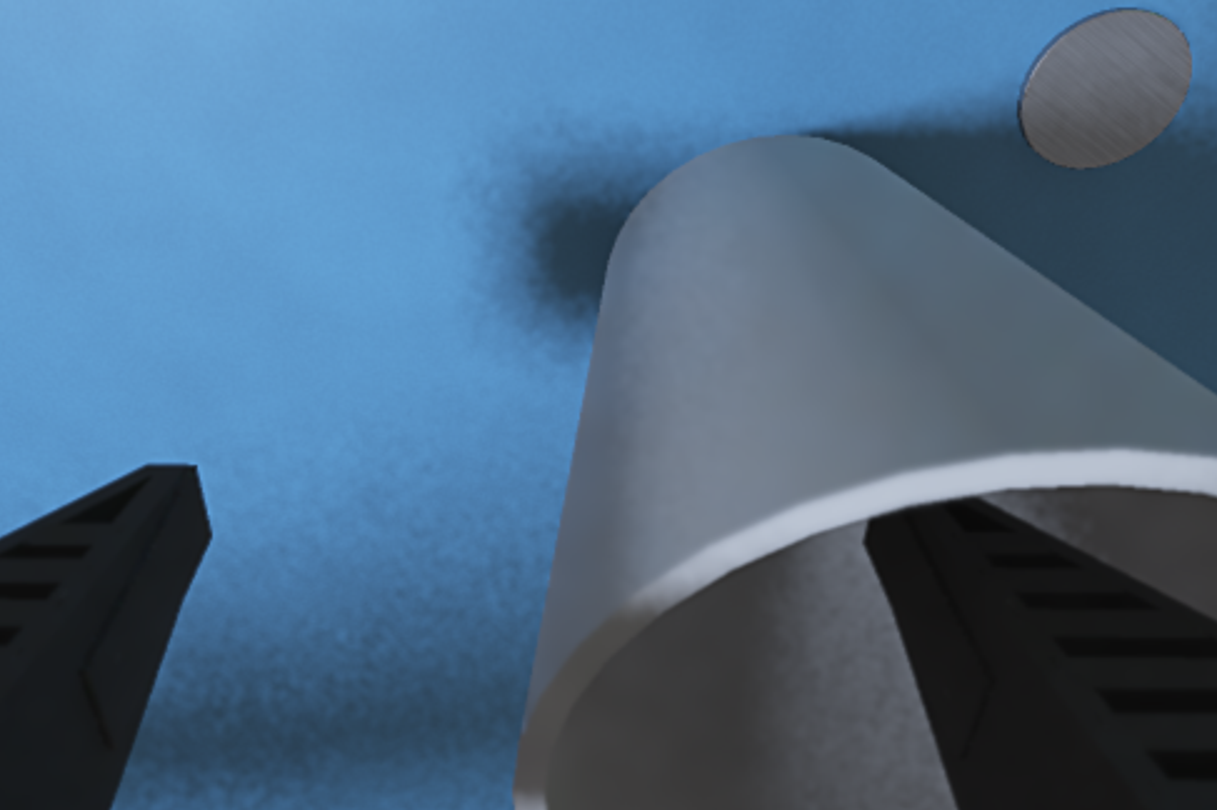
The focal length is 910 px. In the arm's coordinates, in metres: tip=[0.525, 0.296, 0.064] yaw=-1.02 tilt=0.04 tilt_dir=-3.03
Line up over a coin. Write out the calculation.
Coin: pixel (1105, 88)
Spot straight below the gripper: (547, 220)
Offset right in the image ≈ 0.089 m
Offset up in the image ≈ 0.025 m
Image right, in the arm's axes = (cos(yaw), sin(yaw)) = (cos(-1.02), sin(-1.02)) = (0.523, -0.852)
Image up, in the arm's axes = (-sin(yaw), cos(yaw)) = (0.852, 0.523)
Move = offset right * image right + offset up * image up = 0.089 * (0.523, -0.852) + 0.025 * (0.852, 0.523) = (0.068, -0.063) m
Goal = tip + move = (0.525, 0.296) + (0.068, -0.063) = (0.593, 0.233) m
Distance to move = sqrt(0.068^2 + (-0.063)^2) = 0.093 m
Already lined up (within 0.02 m)? 0.093 >= 0.02, so no
